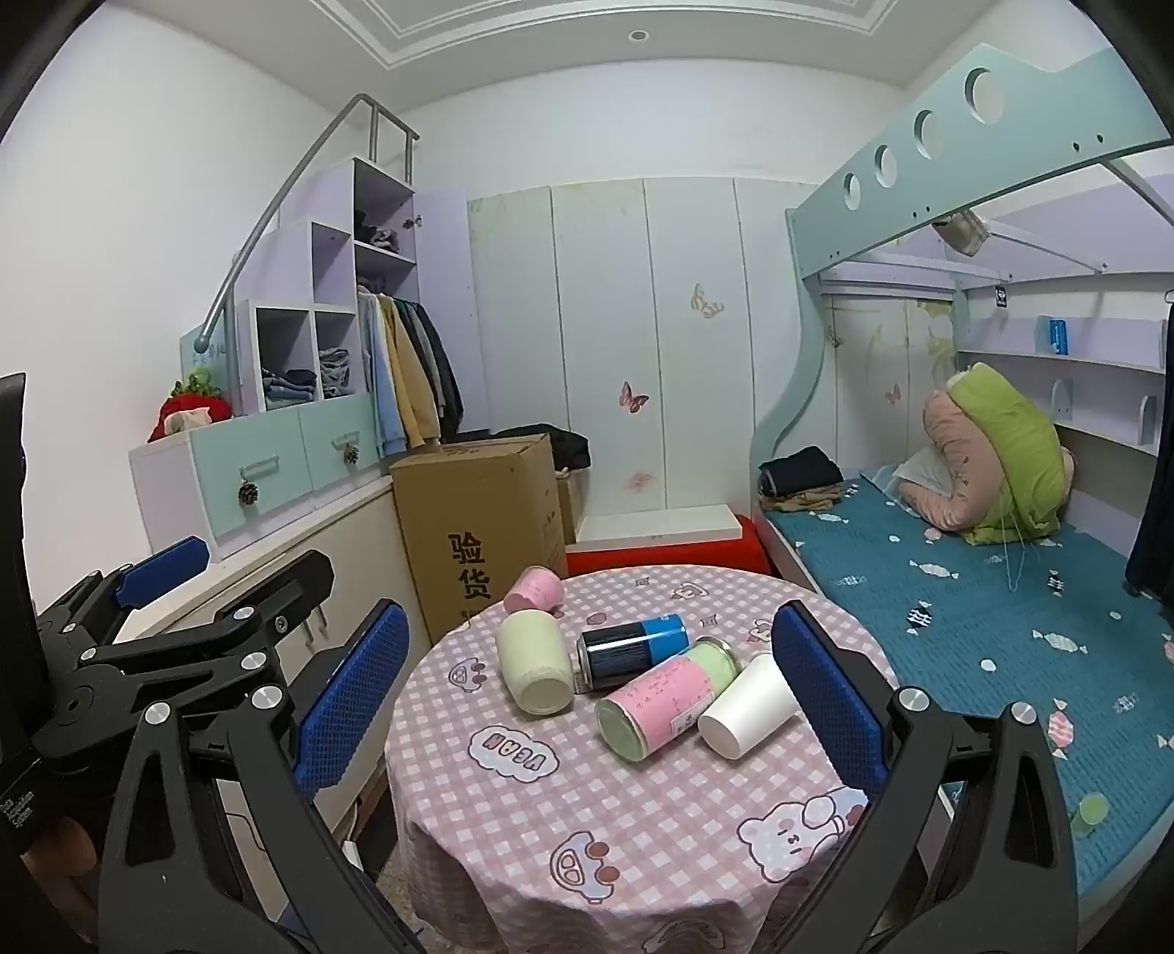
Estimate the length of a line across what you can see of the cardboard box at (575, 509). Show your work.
Real size ≈ 25.4 cm
Edges: (572, 470), (577, 535)
Size in pixels = √((577 - 572)² + (535 - 470)²) = 65 px
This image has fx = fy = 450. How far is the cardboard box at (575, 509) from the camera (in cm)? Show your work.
Distance from the camera = focal length × real size / size in pixels = 450 × 25.4 / 65 = 175.8 cm
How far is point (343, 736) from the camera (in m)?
0.07
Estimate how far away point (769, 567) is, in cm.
159.9
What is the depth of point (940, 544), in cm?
113.7
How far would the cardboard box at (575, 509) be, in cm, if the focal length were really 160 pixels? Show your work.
Distance from the camera = focal length × real size / size in pixels = 160 × 25.4 / 65 = 62.5 cm
